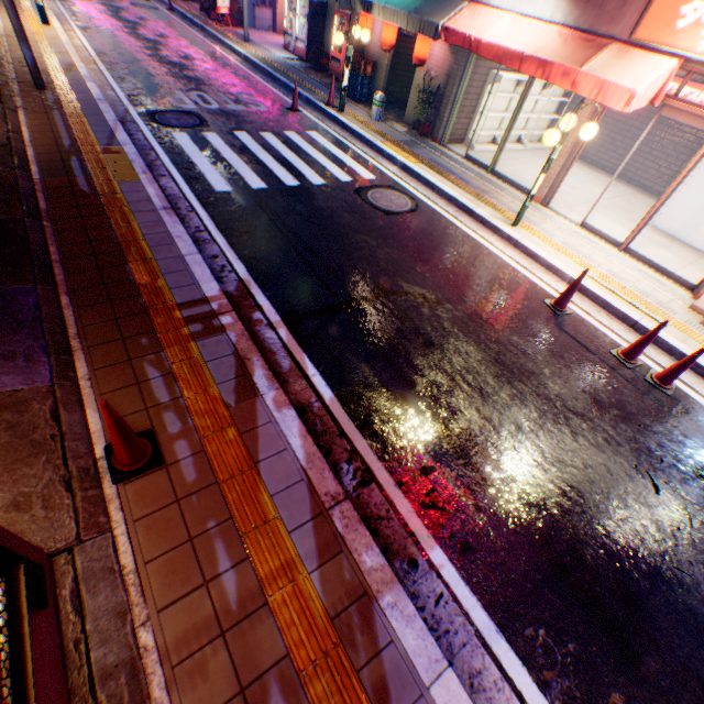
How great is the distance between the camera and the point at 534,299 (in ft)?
21.3

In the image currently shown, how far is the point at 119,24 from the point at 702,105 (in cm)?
2223

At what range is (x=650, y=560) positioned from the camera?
11.7 feet

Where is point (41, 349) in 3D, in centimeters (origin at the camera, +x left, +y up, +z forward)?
(318, 3, 361)

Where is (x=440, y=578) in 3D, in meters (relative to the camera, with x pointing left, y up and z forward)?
(-0.79, -2.00, 3.12)

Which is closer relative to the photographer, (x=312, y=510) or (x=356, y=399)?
(x=312, y=510)

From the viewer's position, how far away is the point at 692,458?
461 centimetres

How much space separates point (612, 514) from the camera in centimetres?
385

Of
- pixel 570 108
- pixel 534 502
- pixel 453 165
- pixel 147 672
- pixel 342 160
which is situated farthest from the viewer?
pixel 570 108

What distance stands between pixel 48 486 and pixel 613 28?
11.1 meters

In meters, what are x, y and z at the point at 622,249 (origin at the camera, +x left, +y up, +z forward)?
(-6.22, 2.37, 8.10)

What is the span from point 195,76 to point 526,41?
1068cm

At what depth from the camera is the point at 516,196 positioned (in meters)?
9.28

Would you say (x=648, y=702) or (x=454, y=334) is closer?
(x=648, y=702)

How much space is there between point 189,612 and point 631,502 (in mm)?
4583

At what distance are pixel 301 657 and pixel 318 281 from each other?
182 inches

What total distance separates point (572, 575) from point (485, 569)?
88cm

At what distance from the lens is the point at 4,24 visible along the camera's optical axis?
37.7 feet

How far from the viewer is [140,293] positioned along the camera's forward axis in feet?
14.8

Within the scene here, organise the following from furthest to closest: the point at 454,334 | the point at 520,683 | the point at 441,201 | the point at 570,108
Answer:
the point at 570,108, the point at 441,201, the point at 454,334, the point at 520,683

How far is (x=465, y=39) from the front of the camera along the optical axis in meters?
8.28

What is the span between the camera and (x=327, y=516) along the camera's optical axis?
3.09 meters

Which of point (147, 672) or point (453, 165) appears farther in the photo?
point (453, 165)
